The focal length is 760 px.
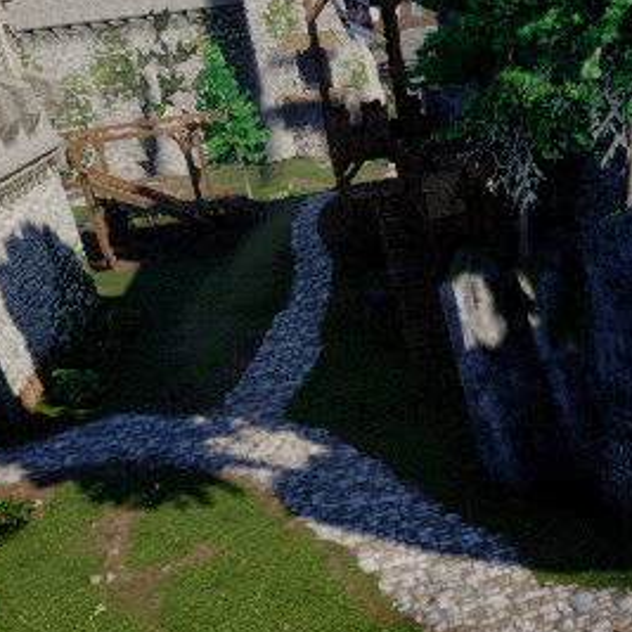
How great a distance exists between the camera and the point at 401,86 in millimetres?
37495

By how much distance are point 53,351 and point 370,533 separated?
790 inches

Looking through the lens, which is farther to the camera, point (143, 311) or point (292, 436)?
point (143, 311)

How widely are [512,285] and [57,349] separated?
22971 millimetres

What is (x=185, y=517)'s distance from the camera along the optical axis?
23278 mm

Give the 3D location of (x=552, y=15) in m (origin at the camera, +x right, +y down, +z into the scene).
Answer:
(3.72, -4.66, 11.33)

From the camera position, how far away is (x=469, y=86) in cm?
3443

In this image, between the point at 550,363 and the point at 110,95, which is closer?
the point at 550,363

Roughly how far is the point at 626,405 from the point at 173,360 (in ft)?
68.1

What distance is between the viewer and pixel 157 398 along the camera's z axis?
31106 millimetres

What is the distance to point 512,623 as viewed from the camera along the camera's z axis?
15646 millimetres

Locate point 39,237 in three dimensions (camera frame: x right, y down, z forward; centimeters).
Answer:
(-1201, -350, 3755)

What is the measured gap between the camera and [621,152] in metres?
19.2

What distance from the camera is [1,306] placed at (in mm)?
32057

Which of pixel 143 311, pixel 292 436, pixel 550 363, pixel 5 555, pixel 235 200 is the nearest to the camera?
pixel 550 363

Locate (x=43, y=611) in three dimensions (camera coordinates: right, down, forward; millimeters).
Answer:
(-6606, 7527, 20787)

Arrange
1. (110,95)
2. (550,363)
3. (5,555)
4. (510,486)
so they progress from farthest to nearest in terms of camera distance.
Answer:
(110,95) > (5,555) > (510,486) > (550,363)

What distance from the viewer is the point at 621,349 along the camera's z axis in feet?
49.8

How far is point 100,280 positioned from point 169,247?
526 centimetres

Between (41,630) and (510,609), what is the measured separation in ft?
38.1

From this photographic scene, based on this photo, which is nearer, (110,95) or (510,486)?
(510,486)

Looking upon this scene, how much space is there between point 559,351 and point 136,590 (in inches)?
497

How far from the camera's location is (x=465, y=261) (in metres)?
20.8
